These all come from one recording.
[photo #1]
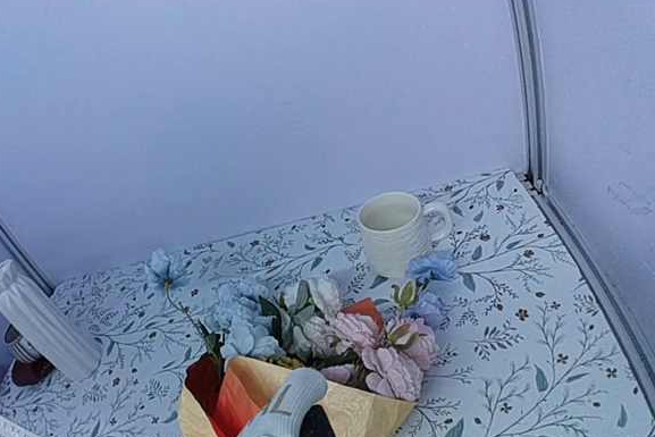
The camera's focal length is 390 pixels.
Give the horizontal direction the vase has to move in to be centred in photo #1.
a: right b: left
a
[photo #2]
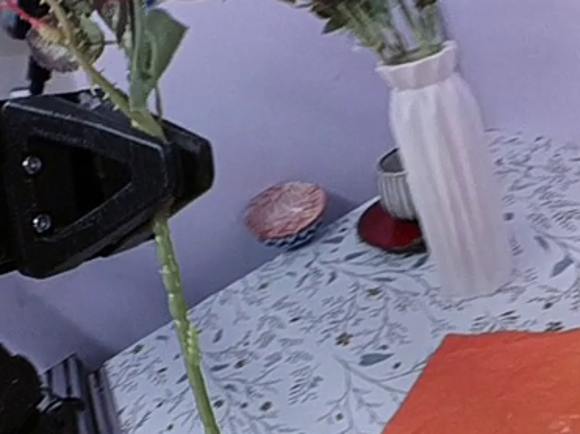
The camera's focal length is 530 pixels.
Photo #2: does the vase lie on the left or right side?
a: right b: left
a
